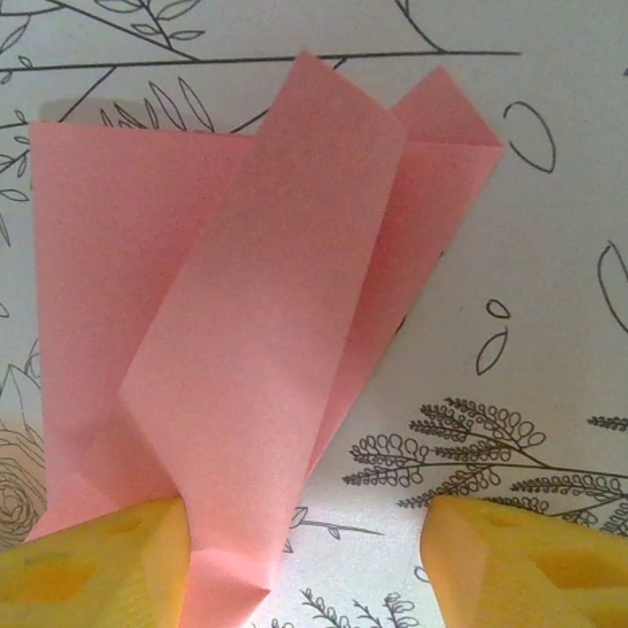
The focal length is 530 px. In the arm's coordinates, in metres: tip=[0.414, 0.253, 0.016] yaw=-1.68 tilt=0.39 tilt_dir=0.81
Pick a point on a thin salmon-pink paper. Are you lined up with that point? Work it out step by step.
Thin salmon-pink paper: at (231, 281)
Going straight down, the gripper lands at: (321, 509)
Error right in the picture: about -0.012 m
Error up in the picture: about 0.043 m
Picture right, in the arm's axes = (cos(yaw), sin(yaw)) = (cos(-1.68), sin(-1.68)) = (-0.109, -0.994)
Picture up, in the arm's axes = (-sin(yaw), cos(yaw)) = (0.994, -0.109)
Move = error right * picture right + error up * picture up = -0.012 * (-0.109, -0.994) + 0.043 * (0.994, -0.109) = (0.044, 0.007) m
New position = tip + move = (0.414, 0.253) + (0.044, 0.007) = (0.458, 0.260) m
Length of the move = sqrt(0.044^2 + 0.007^2) = 0.045 m
Lined up (within 0.02 m)? 0.045 >= 0.02, so no
